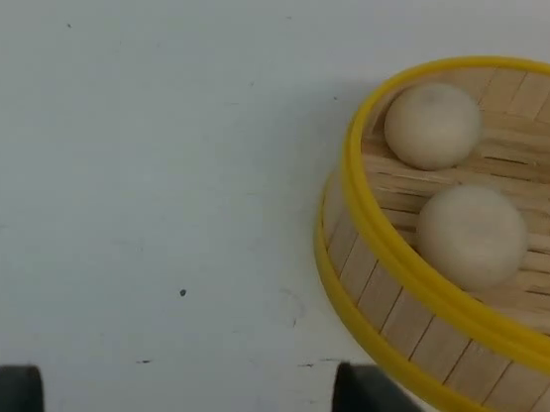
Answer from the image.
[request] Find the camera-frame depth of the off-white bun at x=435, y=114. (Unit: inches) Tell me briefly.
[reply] 19.7 inches.
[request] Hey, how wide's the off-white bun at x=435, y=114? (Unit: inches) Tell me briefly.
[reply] Best guess: 2.1 inches.
